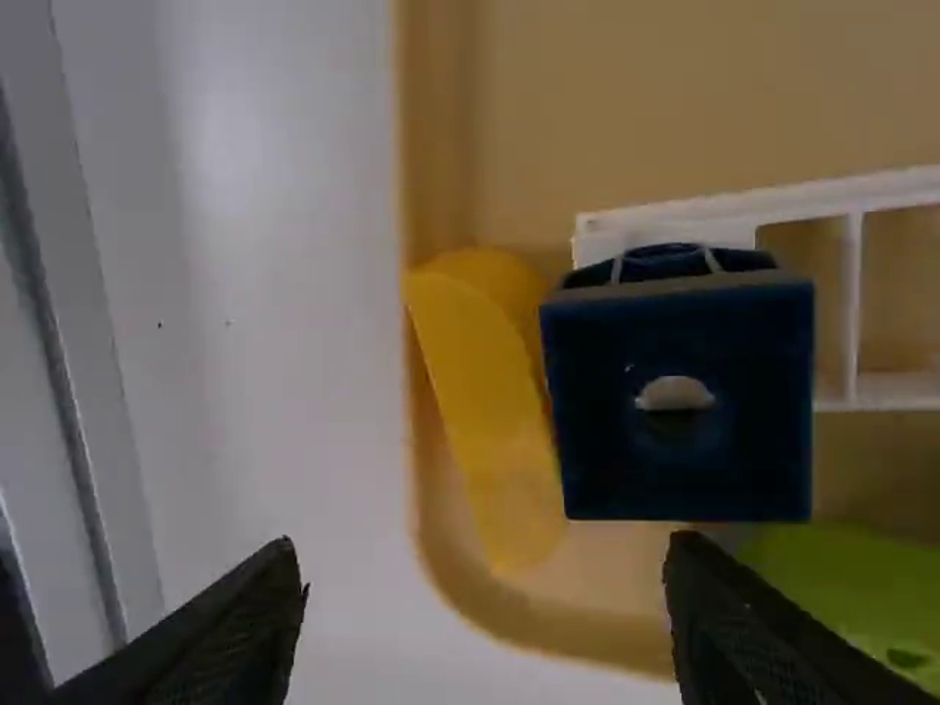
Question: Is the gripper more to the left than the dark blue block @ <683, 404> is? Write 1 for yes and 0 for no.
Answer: 1

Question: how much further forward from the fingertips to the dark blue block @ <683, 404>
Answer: roughly 14 millimetres

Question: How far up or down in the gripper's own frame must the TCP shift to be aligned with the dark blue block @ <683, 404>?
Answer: up 23 millimetres

